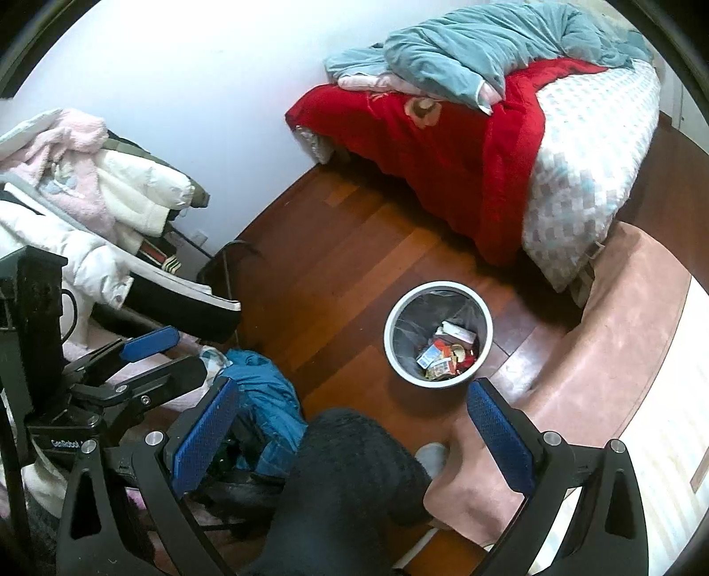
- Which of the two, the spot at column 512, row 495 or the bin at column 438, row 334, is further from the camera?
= bin at column 438, row 334
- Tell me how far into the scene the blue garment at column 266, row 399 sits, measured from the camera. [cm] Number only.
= 79.9
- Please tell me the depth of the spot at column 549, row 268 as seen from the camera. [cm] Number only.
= 56.1
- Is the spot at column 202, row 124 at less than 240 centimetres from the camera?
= yes
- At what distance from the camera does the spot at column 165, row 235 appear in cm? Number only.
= 91.2
